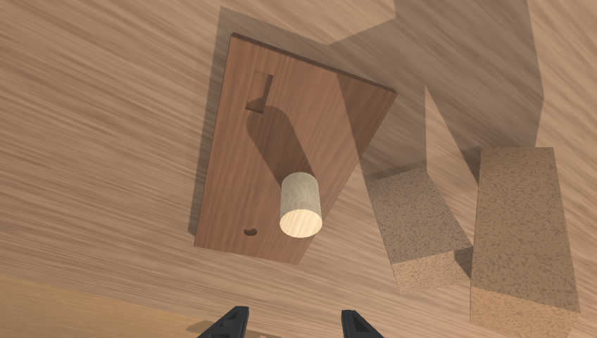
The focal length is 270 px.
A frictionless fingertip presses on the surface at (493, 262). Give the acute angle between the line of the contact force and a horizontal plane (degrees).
0
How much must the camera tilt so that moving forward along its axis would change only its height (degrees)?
38
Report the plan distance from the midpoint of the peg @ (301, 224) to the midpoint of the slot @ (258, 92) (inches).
3.4
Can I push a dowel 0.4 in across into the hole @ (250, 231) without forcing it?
Yep
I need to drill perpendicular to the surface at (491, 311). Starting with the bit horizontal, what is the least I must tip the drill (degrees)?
60
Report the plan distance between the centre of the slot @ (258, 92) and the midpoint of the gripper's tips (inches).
1.8
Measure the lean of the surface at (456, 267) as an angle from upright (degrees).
90
